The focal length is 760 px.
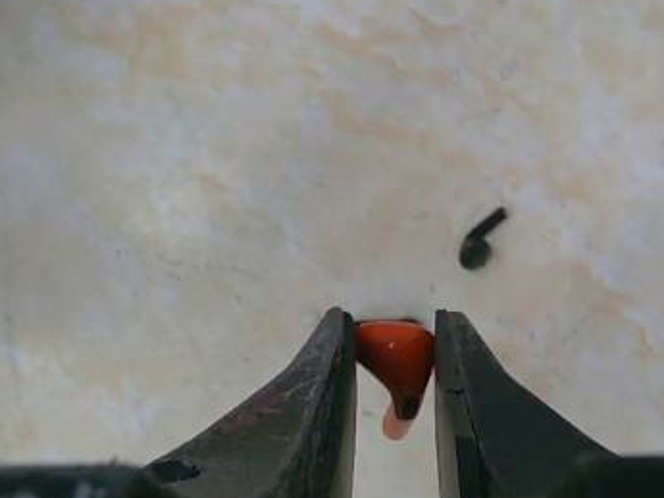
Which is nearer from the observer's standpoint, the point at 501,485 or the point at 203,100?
the point at 501,485

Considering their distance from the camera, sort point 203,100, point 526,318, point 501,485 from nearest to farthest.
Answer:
point 501,485 < point 526,318 < point 203,100

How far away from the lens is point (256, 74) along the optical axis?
0.367 meters

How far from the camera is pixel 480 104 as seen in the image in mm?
344

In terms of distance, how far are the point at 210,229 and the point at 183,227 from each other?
1.3cm

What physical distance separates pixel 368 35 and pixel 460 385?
11.21 inches

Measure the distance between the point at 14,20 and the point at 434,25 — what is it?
0.212m

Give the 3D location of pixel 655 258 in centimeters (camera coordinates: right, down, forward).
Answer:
(14.2, 0.4, 31.7)

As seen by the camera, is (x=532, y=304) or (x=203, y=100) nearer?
(x=532, y=304)

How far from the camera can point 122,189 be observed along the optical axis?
36.8 centimetres

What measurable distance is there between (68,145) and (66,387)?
115mm

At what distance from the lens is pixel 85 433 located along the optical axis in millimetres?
350

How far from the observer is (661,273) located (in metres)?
0.315

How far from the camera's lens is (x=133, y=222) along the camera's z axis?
14.33 inches

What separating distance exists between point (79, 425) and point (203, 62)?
0.177 m

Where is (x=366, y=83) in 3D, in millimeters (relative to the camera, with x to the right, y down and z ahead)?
(17, -78, 356)

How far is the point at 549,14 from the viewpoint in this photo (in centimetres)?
34.6

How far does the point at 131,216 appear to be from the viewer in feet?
1.197

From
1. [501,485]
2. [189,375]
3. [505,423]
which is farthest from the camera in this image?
[189,375]

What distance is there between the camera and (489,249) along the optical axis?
32.7 cm

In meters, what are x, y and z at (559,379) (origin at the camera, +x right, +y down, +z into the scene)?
(0.097, 0.056, 0.316)

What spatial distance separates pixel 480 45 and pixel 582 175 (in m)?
0.079

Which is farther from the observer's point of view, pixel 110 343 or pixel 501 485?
pixel 110 343
